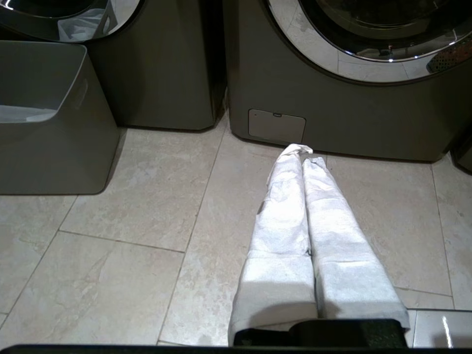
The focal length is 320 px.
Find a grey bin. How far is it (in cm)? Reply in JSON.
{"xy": [47, 156], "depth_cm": 70.8}
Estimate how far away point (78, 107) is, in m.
0.69
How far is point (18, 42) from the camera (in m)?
0.74
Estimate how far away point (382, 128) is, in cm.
87.5
